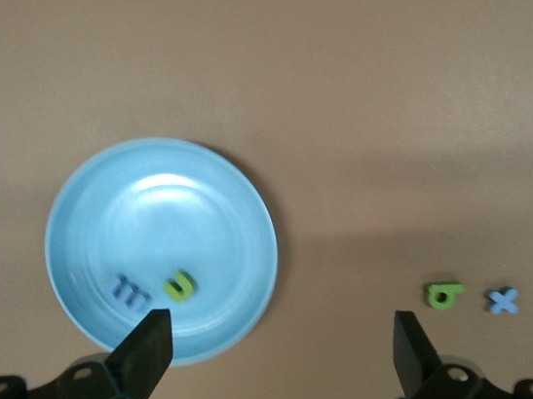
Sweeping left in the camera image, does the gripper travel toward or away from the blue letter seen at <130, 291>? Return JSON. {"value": "toward"}
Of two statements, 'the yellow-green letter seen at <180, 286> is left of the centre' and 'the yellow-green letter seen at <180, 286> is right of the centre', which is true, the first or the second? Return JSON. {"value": "the first"}
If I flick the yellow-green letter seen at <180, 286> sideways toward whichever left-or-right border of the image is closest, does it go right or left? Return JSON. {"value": "left"}
